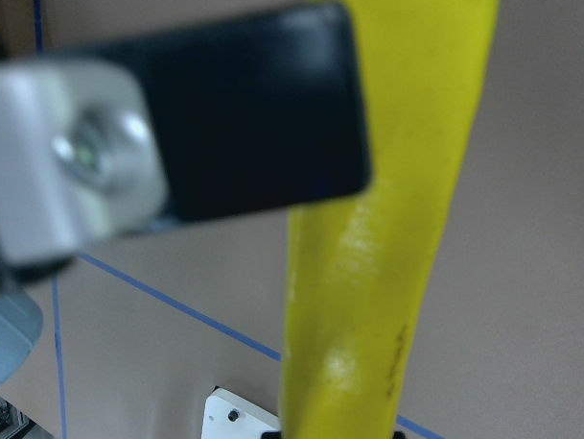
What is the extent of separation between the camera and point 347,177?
6.5cm

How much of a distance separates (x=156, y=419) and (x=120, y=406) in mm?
68

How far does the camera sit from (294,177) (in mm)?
63

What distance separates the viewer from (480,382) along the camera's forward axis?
361 mm

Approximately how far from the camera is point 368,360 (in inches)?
4.52

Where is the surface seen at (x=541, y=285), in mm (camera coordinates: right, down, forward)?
(177, 47, 314)

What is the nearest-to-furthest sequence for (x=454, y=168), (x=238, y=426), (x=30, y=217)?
1. (x=30, y=217)
2. (x=454, y=168)
3. (x=238, y=426)

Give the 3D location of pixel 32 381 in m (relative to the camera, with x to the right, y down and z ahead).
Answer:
(-0.422, 0.263, 0.720)

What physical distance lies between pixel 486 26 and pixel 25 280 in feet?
0.315

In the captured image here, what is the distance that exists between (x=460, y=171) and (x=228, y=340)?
297mm

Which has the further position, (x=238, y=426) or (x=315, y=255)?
(x=238, y=426)

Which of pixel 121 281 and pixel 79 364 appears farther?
pixel 79 364

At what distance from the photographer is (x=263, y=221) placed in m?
0.403

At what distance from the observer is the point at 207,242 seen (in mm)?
443

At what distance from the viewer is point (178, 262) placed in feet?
1.546

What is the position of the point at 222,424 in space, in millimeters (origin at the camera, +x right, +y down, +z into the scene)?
(-78, 232, 506)

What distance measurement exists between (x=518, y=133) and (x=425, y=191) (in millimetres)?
226

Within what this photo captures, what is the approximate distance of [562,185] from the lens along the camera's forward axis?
286mm

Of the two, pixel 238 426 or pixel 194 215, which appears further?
pixel 238 426

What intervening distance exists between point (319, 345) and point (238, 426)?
1.417ft

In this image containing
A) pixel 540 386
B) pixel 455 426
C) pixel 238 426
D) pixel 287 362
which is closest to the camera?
pixel 287 362

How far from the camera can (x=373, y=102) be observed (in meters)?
0.093

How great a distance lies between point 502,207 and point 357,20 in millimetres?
258
